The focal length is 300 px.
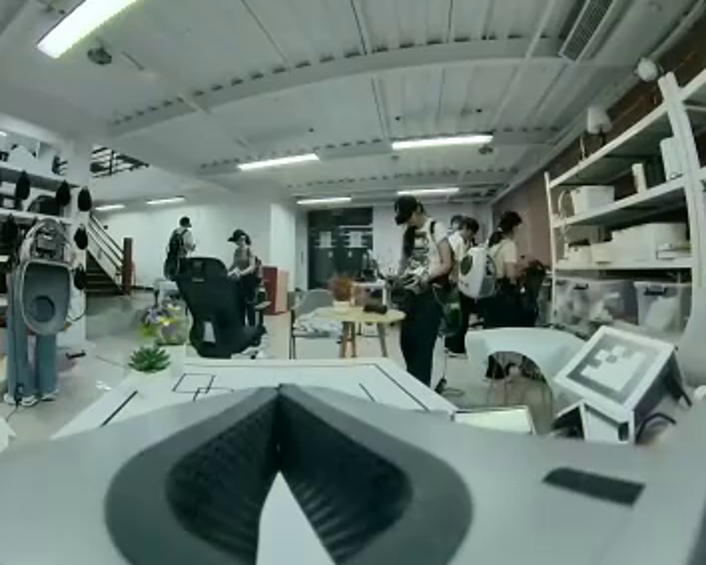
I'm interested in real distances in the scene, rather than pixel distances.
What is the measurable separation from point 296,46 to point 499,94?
238.2 cm

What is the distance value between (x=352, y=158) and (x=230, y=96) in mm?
2195

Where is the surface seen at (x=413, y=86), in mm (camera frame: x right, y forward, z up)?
(734, 2870, 2031)

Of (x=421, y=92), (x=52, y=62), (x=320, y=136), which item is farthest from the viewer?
(x=320, y=136)

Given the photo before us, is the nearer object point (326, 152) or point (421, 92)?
point (421, 92)

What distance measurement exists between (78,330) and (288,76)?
134.54 inches

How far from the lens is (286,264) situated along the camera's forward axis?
14.874ft

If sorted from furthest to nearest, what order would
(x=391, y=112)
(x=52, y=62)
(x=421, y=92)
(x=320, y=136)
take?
(x=320, y=136) → (x=391, y=112) → (x=421, y=92) → (x=52, y=62)

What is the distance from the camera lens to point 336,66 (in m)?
2.334

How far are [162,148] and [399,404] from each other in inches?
185.43

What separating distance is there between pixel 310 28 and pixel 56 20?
6.569 feet

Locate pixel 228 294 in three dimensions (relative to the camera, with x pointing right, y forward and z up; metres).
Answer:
(-0.872, 2.014, -0.100)

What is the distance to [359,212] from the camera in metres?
4.639

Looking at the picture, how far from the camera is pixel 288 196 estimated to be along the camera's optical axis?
4.507 meters

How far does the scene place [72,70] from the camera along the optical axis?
5.270 feet

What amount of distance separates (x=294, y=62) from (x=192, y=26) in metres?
0.984

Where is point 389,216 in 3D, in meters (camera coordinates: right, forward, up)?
(0.583, 4.637, 0.997)

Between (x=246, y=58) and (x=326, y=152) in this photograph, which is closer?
(x=246, y=58)

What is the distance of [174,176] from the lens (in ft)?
12.872

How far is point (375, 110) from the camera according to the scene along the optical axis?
3.363m

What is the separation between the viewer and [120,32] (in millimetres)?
1414

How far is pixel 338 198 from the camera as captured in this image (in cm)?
452.6

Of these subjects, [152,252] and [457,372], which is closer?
[457,372]
